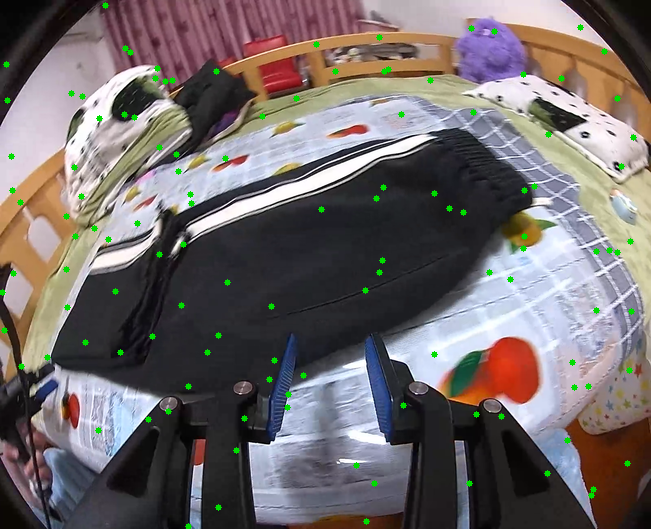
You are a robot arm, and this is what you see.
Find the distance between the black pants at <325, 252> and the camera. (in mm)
220 millimeters.

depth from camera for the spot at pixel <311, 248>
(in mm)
227 millimeters.

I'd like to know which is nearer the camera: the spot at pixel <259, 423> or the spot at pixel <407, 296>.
The spot at pixel <259, 423>.

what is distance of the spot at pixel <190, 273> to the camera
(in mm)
251 millimeters.

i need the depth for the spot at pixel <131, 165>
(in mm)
550 millimeters.

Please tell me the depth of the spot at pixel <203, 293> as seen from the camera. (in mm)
222 millimeters.

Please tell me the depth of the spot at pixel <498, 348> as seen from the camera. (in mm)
144 millimeters.

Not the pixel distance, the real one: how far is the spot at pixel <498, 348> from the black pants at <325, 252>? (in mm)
162 millimeters.

